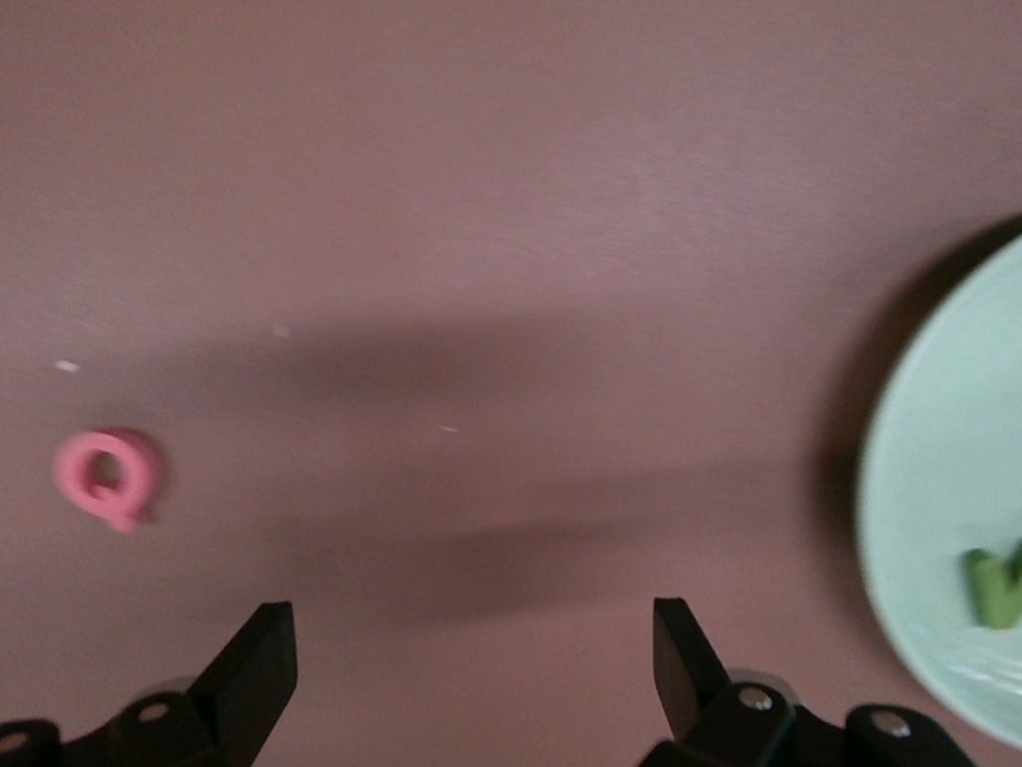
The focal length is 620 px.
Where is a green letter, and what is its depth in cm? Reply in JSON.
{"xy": [994, 587], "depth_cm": 21.7}
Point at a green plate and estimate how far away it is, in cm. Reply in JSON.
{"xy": [926, 528], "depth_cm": 22.0}
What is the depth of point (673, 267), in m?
0.214
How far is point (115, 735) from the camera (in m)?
0.098
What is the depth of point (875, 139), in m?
0.205
